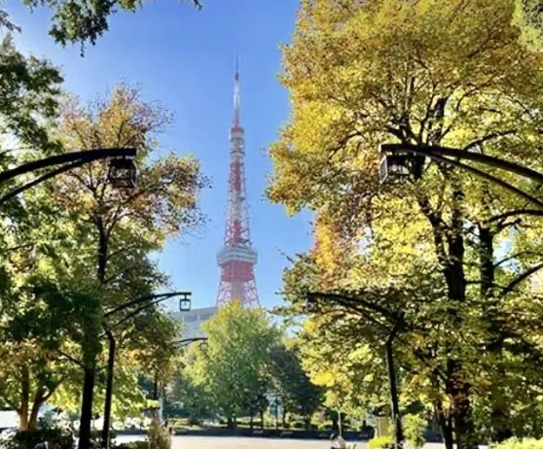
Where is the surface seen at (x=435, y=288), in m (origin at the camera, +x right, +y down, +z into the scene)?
(4.12, 1.60, 15.16)

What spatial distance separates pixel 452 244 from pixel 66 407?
2069 centimetres

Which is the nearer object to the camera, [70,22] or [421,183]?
[70,22]

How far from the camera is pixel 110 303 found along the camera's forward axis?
67.4 feet

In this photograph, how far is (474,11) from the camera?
14.1 m

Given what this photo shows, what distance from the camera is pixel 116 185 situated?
9.33m

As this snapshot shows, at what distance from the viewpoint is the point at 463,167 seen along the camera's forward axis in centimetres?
832

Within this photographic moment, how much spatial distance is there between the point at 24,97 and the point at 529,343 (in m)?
13.0

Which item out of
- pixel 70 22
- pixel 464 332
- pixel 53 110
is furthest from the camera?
pixel 53 110

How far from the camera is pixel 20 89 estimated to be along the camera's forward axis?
1399cm

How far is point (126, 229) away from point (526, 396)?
15.3m

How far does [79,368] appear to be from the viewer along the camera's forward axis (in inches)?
852

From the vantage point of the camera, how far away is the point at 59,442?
20.2m

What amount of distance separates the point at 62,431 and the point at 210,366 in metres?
31.9

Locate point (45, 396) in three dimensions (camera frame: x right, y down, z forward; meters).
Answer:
(-9.66, 7.33, 25.38)

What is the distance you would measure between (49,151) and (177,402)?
5811cm

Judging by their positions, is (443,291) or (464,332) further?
(443,291)

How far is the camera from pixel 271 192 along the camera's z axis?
1668 centimetres

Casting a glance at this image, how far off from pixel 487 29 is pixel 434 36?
4.88 feet

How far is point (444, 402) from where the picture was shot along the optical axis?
15948 millimetres

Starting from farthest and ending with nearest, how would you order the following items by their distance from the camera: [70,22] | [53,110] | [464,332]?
[53,110]
[464,332]
[70,22]

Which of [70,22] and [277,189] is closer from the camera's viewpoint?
[70,22]

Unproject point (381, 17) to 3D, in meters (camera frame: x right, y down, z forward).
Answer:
(2.60, -4.88, 14.34)
